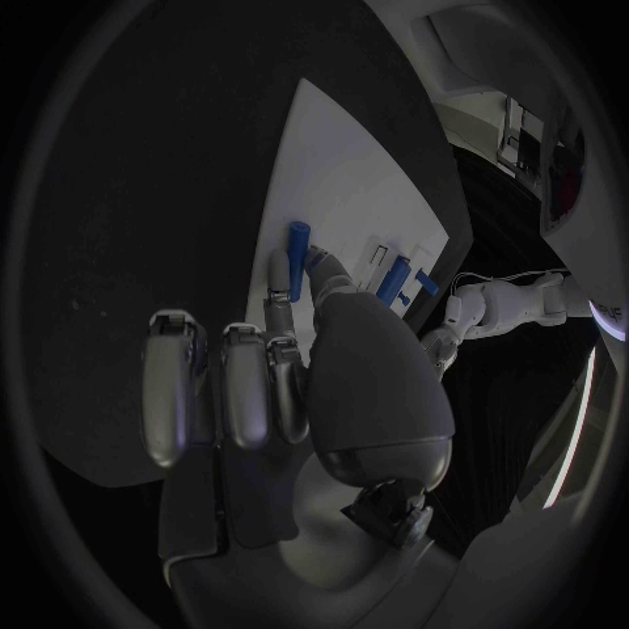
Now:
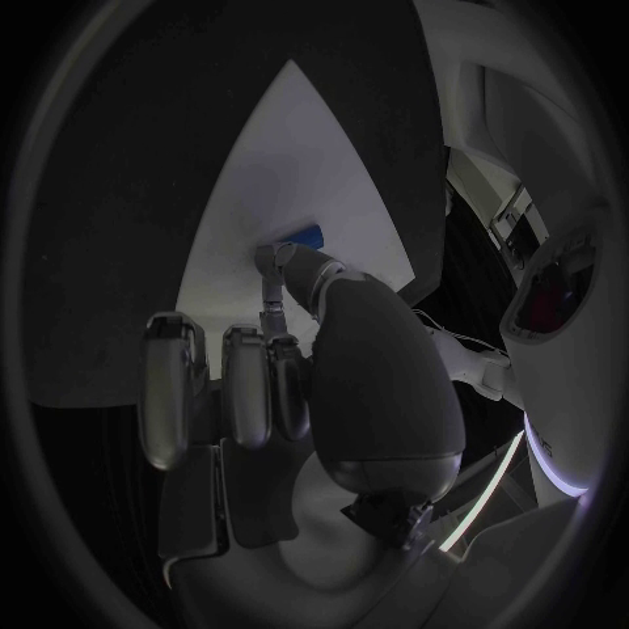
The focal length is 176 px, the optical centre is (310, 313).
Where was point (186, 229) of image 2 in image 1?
[248, 244]
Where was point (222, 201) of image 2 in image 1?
[276, 207]
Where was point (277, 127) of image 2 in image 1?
[307, 131]
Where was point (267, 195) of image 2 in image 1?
[312, 192]
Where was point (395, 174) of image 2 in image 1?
[402, 139]
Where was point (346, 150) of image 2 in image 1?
[361, 132]
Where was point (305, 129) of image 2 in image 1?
[327, 126]
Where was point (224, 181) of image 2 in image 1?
[276, 188]
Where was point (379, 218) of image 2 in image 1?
[402, 184]
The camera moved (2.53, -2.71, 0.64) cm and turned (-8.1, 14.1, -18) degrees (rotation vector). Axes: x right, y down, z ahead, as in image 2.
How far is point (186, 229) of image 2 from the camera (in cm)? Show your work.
In image 1: (248, 244)
Lens distortion: too large to triangulate
Estimated depth ≈ 9.0 cm
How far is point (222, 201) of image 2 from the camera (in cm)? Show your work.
In image 1: (276, 207)
Lens distortion: too large to triangulate
Estimated depth ≈ 8.7 cm
